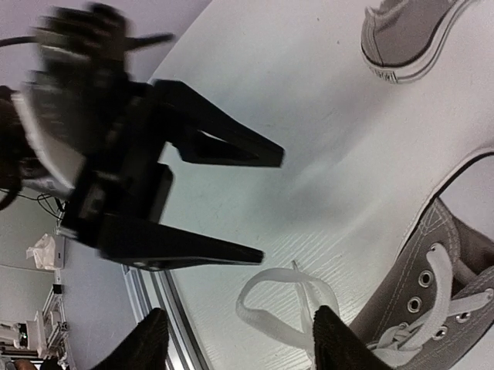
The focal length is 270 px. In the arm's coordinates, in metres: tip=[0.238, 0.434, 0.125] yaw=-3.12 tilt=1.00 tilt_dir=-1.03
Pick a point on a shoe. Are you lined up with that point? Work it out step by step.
Shoe: at (405, 32)
Going straight down, the gripper lands at: (342, 294)
Gap right in the image ~ 0.098 m
Gap up in the image ~ 0.168 m
Image right, in the arm's axes = (cos(yaw), sin(yaw)) = (cos(-3.12), sin(-3.12)) = (-1.000, -0.022)
Image up, in the arm's axes = (-sin(yaw), cos(yaw)) = (0.022, -1.000)
Move = gap right * image right + gap up * image up = 0.098 * (-1.000, -0.022) + 0.168 * (0.022, -1.000) = (-0.094, -0.170) m
Goal = tip + move = (0.238, 0.434) + (-0.094, -0.170) = (0.144, 0.264) m
Length of the move = sqrt((-0.094)**2 + (-0.170)**2) = 0.194 m
Lined up (within 0.02 m)? 0.194 >= 0.02, so no
